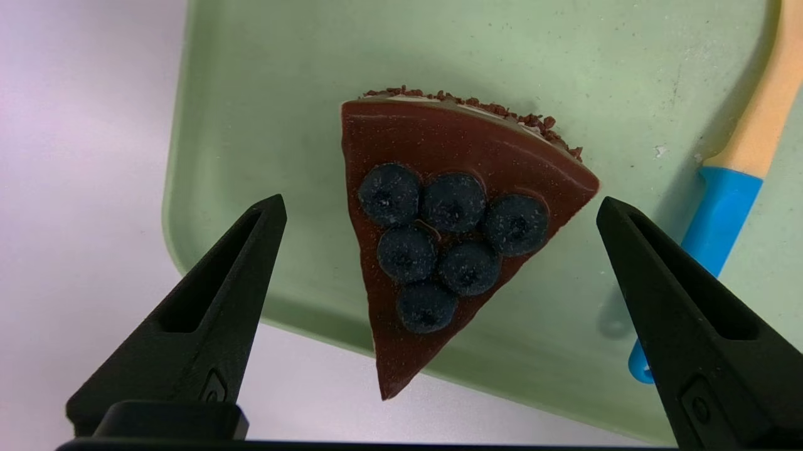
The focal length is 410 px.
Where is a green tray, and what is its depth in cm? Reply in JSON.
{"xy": [637, 67], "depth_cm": 13.3}
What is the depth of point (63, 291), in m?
0.18
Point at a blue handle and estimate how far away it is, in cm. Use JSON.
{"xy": [731, 186], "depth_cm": 12.7}
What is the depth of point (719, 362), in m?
0.07
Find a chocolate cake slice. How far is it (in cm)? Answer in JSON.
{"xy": [469, 182], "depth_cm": 10.1}
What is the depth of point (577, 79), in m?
0.14
